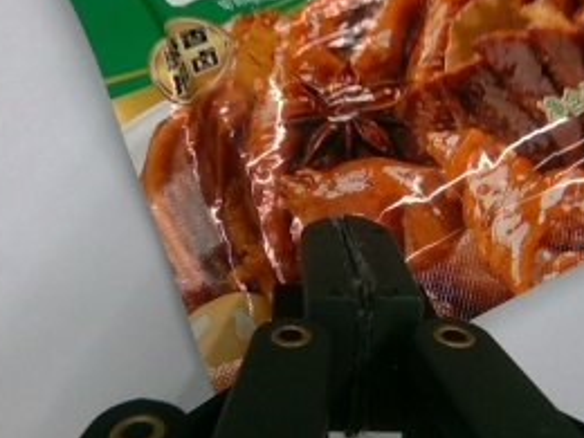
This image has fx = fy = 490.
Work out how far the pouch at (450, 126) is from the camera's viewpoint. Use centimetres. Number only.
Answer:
12.4
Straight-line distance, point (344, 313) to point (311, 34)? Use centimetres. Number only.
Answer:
9.1
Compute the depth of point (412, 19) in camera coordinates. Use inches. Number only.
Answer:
5.4
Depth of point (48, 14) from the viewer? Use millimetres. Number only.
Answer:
159
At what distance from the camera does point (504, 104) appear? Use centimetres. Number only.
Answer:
12.6
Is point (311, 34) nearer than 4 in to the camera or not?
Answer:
no
